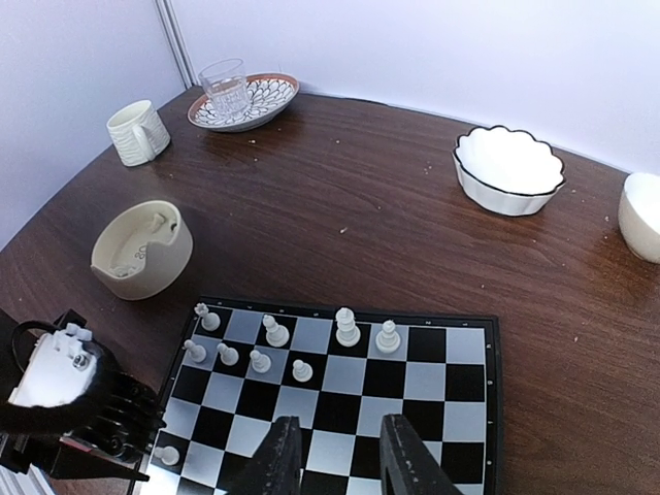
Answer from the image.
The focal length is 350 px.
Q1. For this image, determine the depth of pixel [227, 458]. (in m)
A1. ~0.223 m

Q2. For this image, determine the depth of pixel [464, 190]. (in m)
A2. ~0.398 m

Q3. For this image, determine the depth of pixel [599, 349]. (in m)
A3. ~0.251 m

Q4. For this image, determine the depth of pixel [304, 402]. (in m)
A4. ~0.249 m

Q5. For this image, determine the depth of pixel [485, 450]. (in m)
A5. ~0.206 m

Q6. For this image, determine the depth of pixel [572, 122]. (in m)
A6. ~0.430 m

